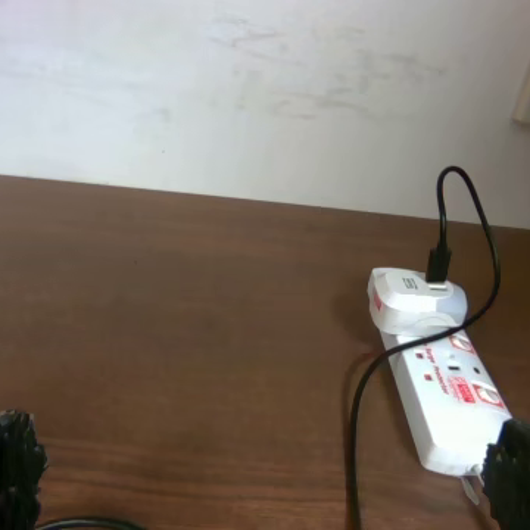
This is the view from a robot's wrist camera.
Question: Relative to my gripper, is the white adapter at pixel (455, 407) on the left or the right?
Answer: Right, as far as I can tell.

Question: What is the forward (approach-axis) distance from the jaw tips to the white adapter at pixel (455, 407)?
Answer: Something like 167 millimeters.

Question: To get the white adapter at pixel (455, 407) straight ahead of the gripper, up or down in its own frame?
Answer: Go down.

